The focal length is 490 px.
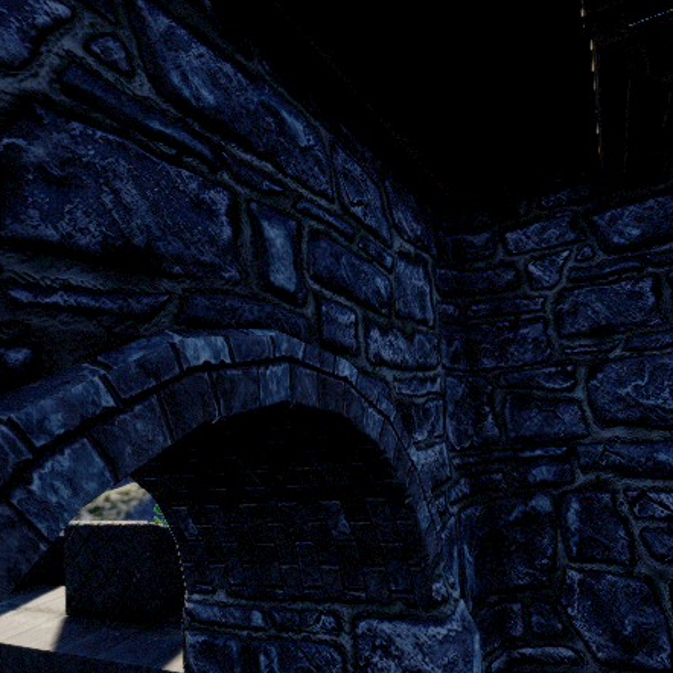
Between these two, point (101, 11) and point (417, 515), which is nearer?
point (101, 11)

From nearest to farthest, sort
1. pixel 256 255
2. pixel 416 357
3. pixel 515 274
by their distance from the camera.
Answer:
pixel 256 255 < pixel 416 357 < pixel 515 274

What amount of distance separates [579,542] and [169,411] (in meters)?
3.88

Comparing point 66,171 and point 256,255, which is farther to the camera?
point 256,255

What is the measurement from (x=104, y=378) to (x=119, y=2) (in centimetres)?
130

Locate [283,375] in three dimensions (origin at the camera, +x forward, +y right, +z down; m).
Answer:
(2.03, -0.20, 0.16)

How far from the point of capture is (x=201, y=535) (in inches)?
153

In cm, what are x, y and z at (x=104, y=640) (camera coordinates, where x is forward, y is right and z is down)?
(492, -217, 290)

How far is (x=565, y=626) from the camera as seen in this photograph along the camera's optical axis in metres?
3.97

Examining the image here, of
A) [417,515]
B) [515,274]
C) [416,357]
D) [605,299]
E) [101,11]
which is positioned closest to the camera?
[101,11]

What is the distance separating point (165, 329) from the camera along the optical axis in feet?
5.55

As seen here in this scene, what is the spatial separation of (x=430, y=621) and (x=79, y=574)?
4.45 metres

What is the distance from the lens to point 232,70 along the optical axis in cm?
223

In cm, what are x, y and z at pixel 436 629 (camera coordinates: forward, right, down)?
(297, 63, 183)

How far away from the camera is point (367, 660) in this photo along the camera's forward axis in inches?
125

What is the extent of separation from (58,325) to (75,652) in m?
4.72

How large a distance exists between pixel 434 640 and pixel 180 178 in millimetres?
2945

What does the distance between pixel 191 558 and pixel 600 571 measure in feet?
11.1

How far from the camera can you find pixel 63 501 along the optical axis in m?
1.24

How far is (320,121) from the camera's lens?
2869 mm

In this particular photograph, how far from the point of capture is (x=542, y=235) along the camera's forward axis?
434cm

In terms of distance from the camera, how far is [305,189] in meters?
2.60

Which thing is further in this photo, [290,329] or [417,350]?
[417,350]
